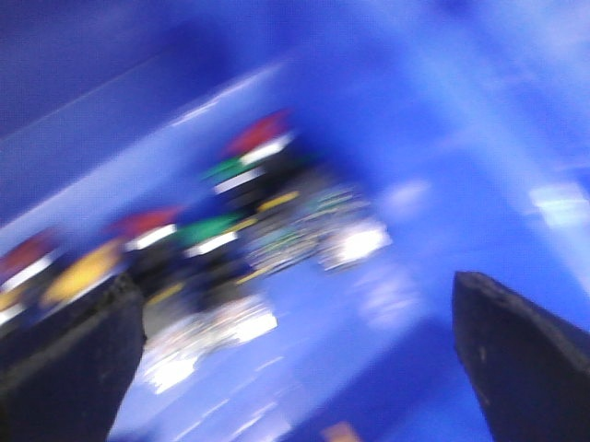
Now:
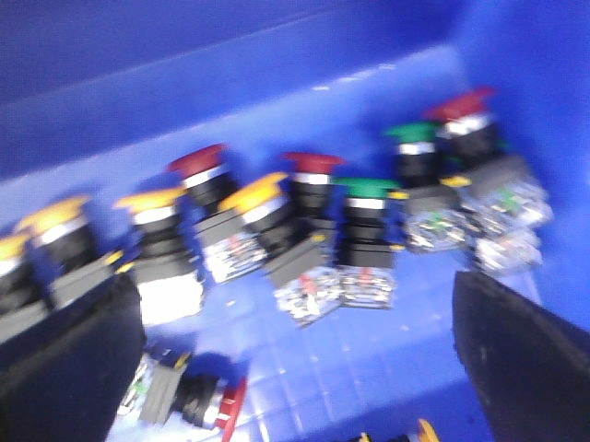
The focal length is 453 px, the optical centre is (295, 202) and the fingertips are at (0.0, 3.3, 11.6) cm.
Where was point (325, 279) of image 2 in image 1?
[194, 326]
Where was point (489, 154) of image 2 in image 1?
[295, 169]
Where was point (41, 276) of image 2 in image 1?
out of view
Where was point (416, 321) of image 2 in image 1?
[309, 327]
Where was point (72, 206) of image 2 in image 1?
out of view
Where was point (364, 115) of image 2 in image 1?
[188, 160]
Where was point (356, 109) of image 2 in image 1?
[180, 156]
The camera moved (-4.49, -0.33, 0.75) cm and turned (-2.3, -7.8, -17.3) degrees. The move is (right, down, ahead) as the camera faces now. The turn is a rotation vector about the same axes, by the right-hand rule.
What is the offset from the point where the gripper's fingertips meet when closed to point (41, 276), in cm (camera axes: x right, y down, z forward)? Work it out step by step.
Same point in image 1: out of view, so can't triangulate
Estimated depth ~ 26.6 cm
Right of the camera ~ -14.7 cm
Down from the camera ~ 4.3 cm
From the fingertips = (right, down, depth) - fingertips = (-14.7, 4.3, 26.6) - (0.0, 3.3, 11.6) = (-14.7, 1.0, 15.0) cm
Would the fingertips close on that exact spot? no
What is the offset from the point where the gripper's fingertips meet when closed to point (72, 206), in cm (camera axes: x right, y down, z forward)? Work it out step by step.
Same point in image 1: out of view, so can't triangulate
Estimated depth ~ 25.5 cm
Right of the camera ~ -12.4 cm
Down from the camera ~ 0.2 cm
From the fingertips = (right, down, depth) - fingertips = (-12.4, 0.2, 25.5) - (0.0, 3.3, 11.6) = (-12.4, -3.1, 13.9) cm
Would the fingertips close on that exact spot? no
